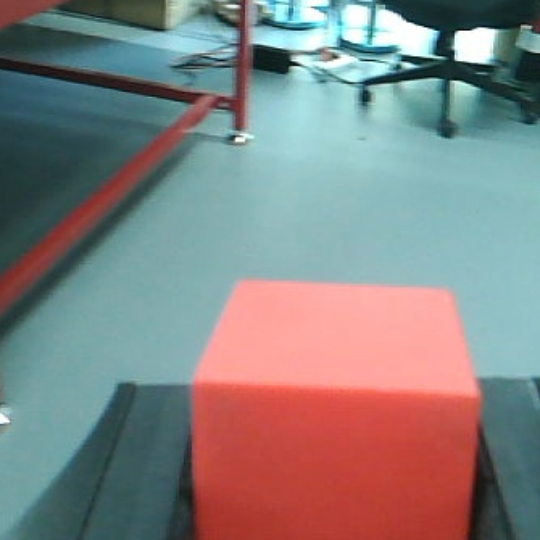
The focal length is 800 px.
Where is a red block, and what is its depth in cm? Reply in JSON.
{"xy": [336, 403], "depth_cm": 9.1}
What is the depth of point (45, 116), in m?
2.63
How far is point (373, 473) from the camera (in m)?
0.09
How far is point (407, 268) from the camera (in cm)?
200.4
